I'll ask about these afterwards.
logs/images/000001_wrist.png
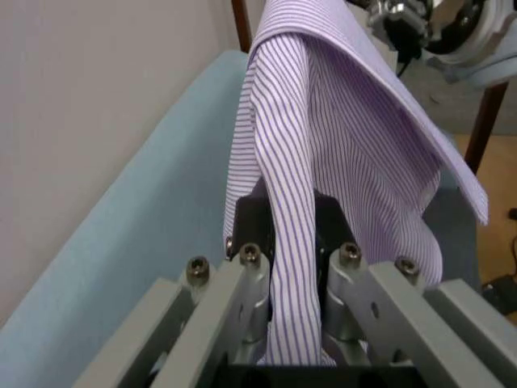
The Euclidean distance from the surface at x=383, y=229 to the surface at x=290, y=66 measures 4.4 inches.
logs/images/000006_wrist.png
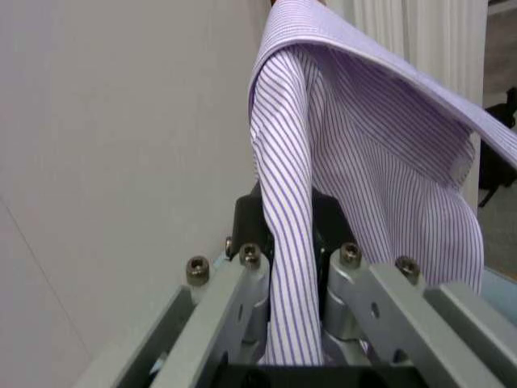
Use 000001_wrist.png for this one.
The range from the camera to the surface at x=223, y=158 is 30.2 inches.
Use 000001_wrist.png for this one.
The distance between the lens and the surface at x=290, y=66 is 5.2 inches.
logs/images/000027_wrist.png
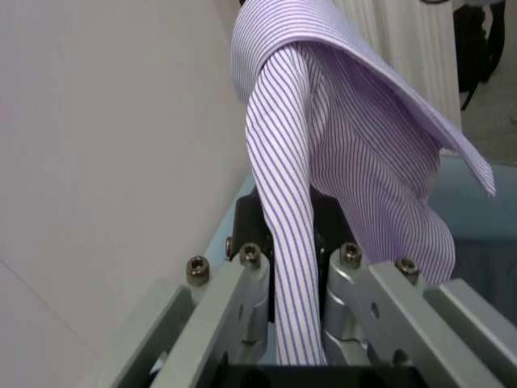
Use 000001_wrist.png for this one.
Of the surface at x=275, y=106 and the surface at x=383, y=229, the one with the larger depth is the surface at x=383, y=229.
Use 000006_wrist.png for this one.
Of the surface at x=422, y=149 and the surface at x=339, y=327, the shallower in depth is the surface at x=339, y=327.
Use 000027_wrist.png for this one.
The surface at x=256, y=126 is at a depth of 4.8 inches.
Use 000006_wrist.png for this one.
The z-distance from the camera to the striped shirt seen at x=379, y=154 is 6.8 inches.
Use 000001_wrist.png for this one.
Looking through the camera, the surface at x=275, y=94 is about 4.9 inches away.
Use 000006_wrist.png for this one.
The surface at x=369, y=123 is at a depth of 6.6 inches.
